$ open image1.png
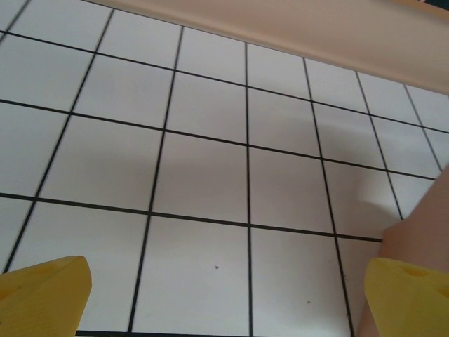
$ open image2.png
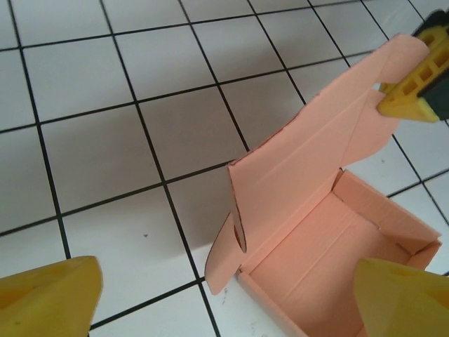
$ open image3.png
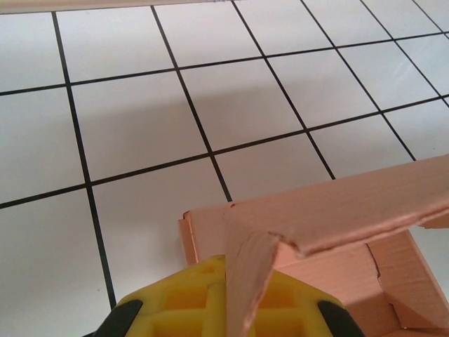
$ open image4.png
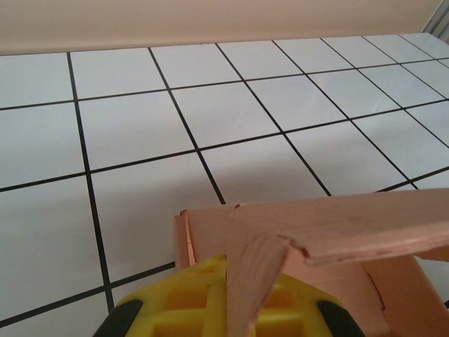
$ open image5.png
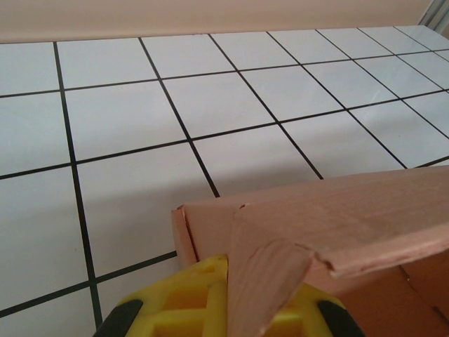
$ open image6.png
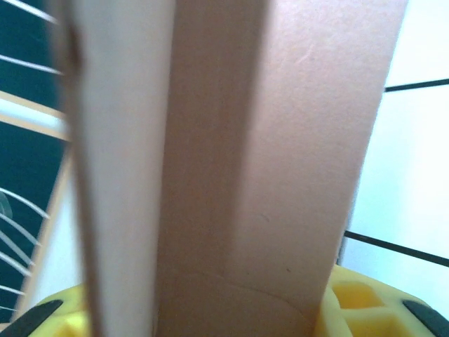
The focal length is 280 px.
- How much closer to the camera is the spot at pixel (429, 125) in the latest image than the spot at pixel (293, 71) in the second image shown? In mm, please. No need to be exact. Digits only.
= 212
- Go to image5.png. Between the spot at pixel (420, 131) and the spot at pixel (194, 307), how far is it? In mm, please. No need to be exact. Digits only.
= 363
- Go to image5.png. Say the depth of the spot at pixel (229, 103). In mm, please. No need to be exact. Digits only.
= 306
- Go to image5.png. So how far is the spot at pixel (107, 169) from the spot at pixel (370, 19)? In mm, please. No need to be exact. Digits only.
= 577
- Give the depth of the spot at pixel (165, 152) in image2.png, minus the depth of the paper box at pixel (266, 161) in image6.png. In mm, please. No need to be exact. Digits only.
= 239
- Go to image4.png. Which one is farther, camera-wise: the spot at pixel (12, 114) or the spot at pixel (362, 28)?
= spot at pixel (362, 28)
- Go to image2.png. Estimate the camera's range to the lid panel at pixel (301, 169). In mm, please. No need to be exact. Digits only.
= 198
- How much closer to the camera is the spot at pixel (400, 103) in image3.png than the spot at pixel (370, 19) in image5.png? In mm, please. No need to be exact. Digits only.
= 226
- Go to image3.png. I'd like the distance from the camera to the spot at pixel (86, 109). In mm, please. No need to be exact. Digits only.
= 237
